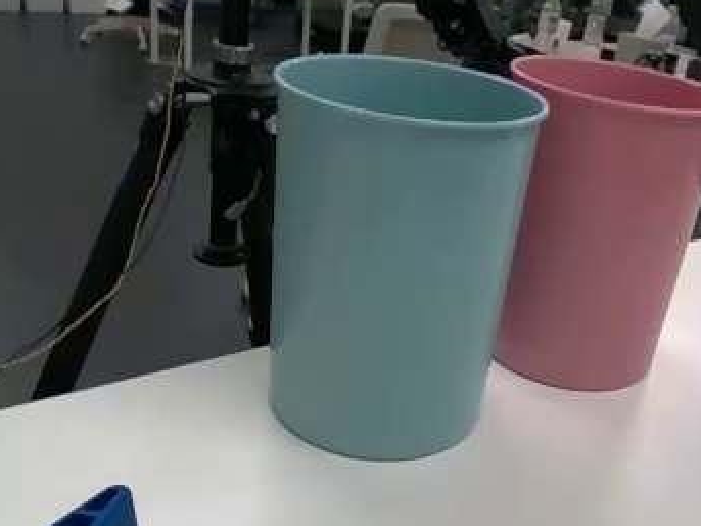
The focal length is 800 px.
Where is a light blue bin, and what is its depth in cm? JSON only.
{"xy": [391, 248], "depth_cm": 43.7}
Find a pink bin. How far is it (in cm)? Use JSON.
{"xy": [608, 215], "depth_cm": 55.0}
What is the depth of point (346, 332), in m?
0.465
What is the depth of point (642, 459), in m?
0.539
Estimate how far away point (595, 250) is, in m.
0.563
